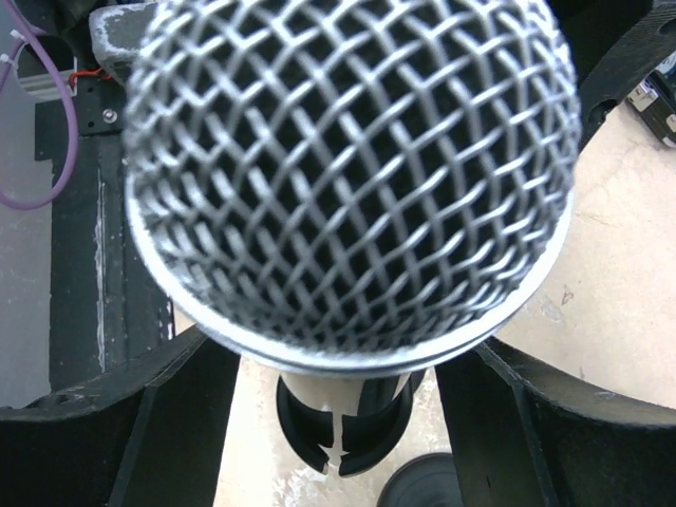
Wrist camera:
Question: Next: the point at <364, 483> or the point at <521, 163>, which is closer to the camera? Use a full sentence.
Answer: Of the two, the point at <364, 483> and the point at <521, 163>, the one nearest the camera is the point at <521, 163>.

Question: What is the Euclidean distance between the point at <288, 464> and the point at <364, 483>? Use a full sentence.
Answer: The point at <364, 483> lies at a distance from the point at <288, 464> of about 0.064 metres.

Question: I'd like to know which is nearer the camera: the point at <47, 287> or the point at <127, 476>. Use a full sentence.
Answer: The nearer to the camera, of the point at <47, 287> and the point at <127, 476>, is the point at <127, 476>.

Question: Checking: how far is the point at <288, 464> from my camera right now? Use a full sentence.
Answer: In camera coordinates, the point at <288, 464> has a depth of 0.377 metres.

